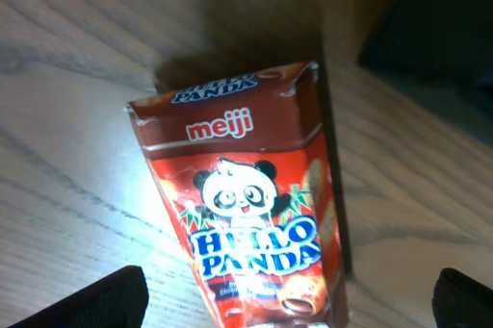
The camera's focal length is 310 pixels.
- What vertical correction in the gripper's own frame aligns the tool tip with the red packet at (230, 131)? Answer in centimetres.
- 3.6 cm up
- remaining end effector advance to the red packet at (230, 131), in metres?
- 0.038 m
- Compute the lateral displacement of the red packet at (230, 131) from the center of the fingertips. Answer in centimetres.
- 2.0 cm left
